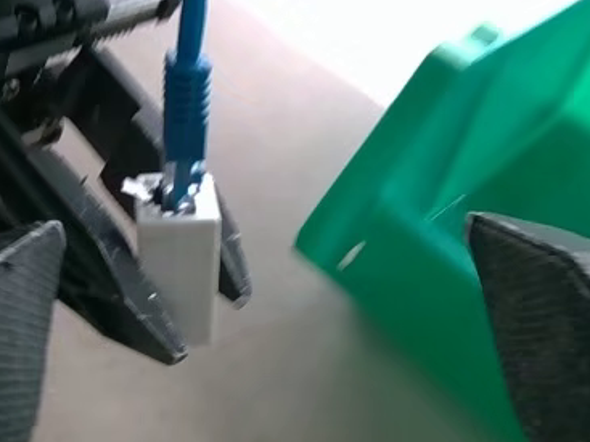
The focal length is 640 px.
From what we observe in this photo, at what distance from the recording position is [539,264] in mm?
87

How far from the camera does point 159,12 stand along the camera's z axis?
16.9cm

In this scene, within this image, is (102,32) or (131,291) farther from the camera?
(102,32)

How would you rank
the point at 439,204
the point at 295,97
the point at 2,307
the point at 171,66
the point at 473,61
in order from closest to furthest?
1. the point at 2,307
2. the point at 171,66
3. the point at 473,61
4. the point at 439,204
5. the point at 295,97

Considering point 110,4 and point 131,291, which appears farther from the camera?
point 110,4

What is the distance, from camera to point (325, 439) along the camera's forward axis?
0.605 feet

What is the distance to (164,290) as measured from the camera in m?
0.131

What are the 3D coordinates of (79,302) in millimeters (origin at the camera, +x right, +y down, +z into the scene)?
(-46, 18, 133)

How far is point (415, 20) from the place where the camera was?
35.5 cm

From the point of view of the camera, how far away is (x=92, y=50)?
0.160m

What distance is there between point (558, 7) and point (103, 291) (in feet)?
0.524

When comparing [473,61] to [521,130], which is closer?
[473,61]

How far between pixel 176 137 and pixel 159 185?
15 millimetres

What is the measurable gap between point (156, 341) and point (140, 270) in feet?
0.048

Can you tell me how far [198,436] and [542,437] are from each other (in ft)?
0.370

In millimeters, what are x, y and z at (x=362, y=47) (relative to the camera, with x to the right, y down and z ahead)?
(34, -89, 324)

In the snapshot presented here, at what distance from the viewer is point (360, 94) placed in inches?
11.61

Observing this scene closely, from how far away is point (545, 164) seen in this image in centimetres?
27.0

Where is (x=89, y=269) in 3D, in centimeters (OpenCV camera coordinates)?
(-4.2, 1.0, 12.6)

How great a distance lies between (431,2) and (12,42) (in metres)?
0.294

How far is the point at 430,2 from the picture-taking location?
37.1 cm

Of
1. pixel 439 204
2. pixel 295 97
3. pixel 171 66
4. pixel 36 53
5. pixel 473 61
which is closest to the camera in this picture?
pixel 171 66

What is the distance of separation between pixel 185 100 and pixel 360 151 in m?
0.074
